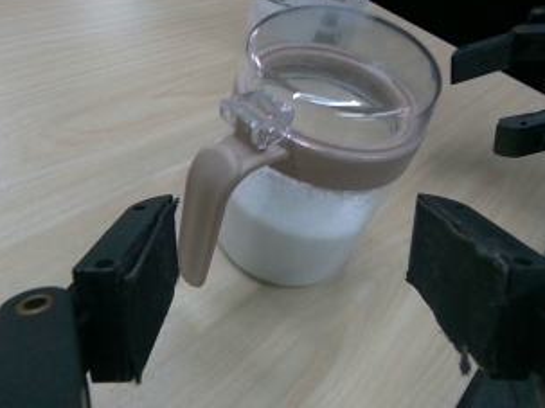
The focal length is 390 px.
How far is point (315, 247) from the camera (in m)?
0.178
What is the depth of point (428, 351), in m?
0.194
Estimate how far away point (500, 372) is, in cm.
7.0
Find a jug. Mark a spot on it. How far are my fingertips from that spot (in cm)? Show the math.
Where the fingertips would meet: at (297, 218), depth: about 11.4 cm
Jug: at (330, 106), depth: about 13.7 cm
Forward = object depth - fingertip depth = 13.7 - 11.4 = 2.3 cm
Right of the fingertips: about 1.3 cm
Down from the fingertips: about -3.8 cm
Straight-line distance = sqrt(forward^2 + right^2 + down^2) = sqrt(2.3^2 + 1.3^2 + (-3.8)^2) = 4.6 cm
